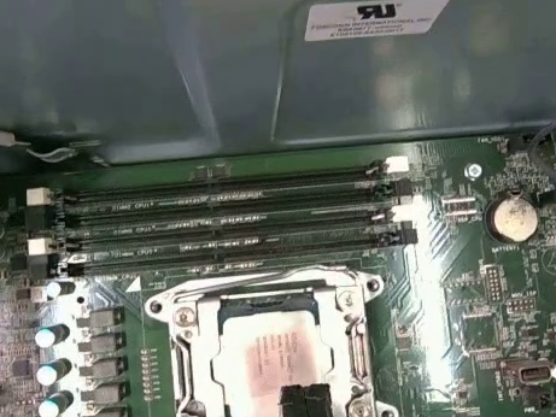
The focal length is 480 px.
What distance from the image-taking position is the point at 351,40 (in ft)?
0.388

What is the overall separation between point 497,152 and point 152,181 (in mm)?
159

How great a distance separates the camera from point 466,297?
21.3cm

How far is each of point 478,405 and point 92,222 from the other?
187 mm

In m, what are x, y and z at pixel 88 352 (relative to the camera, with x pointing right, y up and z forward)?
(-0.081, -0.062, 0.202)

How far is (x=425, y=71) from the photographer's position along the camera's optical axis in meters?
0.143

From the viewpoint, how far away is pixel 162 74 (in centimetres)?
12.9

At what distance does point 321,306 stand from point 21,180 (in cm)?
14.3

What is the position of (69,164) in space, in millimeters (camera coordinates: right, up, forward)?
(-90, 19, 205)

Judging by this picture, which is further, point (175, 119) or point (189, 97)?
point (175, 119)

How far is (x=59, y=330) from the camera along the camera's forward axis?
0.200m

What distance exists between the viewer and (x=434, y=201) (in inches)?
8.59

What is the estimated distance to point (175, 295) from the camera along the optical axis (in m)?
0.204

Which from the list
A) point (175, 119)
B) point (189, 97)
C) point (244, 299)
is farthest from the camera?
point (244, 299)

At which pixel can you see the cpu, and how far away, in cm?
(275, 362), 19.8 cm

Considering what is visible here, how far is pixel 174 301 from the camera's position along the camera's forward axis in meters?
0.204

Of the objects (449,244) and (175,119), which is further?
(449,244)

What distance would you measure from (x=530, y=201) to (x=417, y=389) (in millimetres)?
98

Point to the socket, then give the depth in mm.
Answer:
(182, 338), 202 mm
